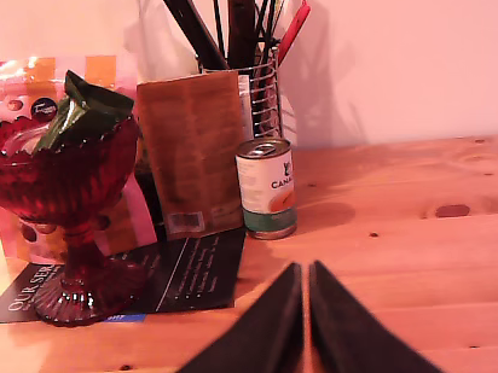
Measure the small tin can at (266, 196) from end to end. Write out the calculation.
Real span ≈ 10.1 cm
Edges: (261, 137), (271, 238)
Span in pixels = sqrt((271 - 261)^2 + (238 - 137)^2) = 101 px
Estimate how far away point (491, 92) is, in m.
0.725
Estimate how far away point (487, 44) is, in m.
0.703
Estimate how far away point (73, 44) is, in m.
0.530
